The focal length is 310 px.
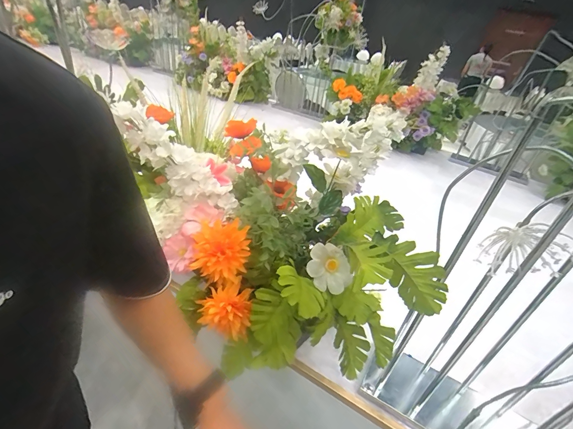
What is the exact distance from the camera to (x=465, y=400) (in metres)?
0.803

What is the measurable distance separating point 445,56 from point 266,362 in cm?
198.1

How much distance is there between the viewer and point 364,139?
665mm

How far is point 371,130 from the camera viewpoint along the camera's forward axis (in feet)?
2.152

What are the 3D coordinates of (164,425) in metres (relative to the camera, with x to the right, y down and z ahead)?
(-0.460, 0.792, 1.163)

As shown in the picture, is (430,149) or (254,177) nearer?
(254,177)

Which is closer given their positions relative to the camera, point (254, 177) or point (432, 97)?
point (254, 177)

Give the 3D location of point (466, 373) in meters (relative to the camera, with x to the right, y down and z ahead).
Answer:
(0.473, 0.418, 0.814)

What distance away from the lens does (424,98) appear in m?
1.970

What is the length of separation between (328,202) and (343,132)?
18.4 cm

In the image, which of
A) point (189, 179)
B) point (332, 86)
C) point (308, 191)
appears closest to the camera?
point (189, 179)

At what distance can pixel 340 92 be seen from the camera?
2.376 metres

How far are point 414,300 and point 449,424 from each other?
46.9 centimetres

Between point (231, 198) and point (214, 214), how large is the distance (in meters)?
0.061

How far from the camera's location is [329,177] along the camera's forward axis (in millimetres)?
763

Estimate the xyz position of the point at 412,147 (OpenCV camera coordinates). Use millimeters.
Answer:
(882, -470, 2166)

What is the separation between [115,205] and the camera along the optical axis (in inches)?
10.85

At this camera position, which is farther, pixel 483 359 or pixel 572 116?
pixel 572 116

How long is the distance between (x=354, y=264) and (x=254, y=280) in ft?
1.087

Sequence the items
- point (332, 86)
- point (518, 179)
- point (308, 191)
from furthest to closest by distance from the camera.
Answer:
point (332, 86) > point (518, 179) > point (308, 191)

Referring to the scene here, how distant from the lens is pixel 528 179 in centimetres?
204.4

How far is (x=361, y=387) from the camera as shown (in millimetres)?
806

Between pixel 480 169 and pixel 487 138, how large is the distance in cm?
41.6
